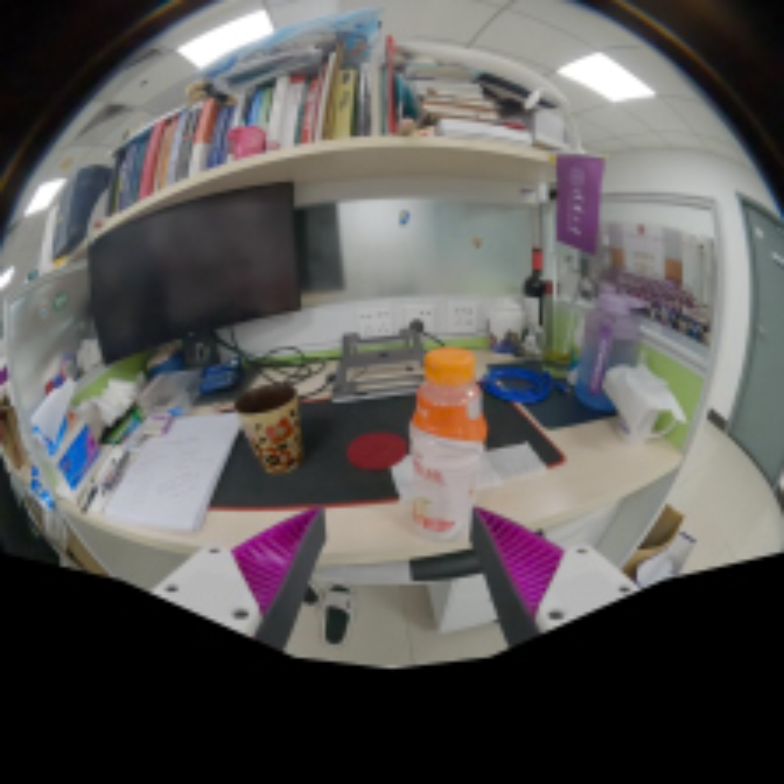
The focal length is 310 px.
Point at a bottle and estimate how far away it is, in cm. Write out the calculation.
Location: (446, 425)
Opposite edges: (411, 442), (481, 442)
Size in pixels = 481 - 411 = 70 px
True size ~ 5.6 cm
Depth = focal length * true size / size in pixels = 310 * 5.6 / 70 = 24.8 cm
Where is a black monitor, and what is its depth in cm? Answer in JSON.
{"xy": [225, 260], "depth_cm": 54.7}
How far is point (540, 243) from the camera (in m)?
0.741
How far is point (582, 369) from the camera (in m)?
0.507
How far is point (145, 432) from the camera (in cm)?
44.7
